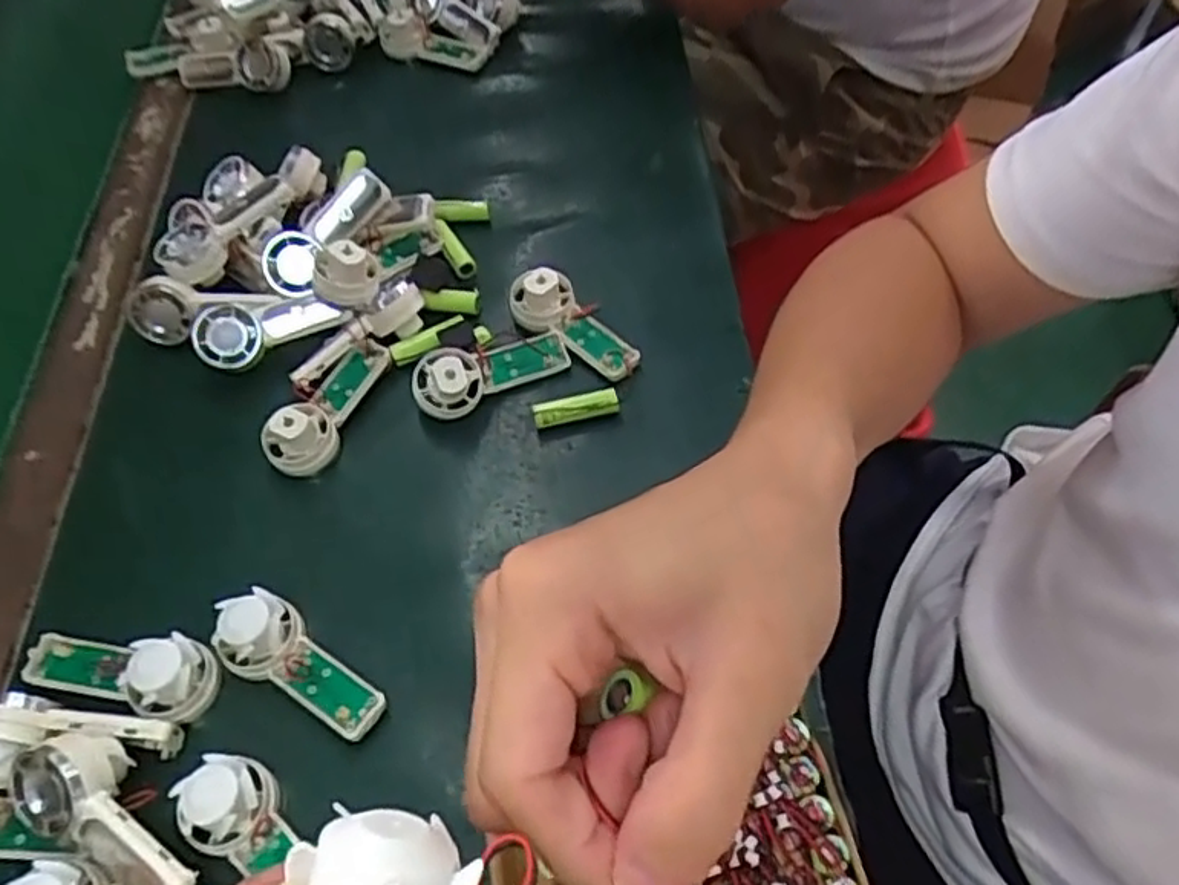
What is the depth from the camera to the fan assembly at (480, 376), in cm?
51.1
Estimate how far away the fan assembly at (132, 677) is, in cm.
41.9
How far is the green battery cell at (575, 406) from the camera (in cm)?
50.4
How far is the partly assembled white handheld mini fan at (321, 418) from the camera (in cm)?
50.9
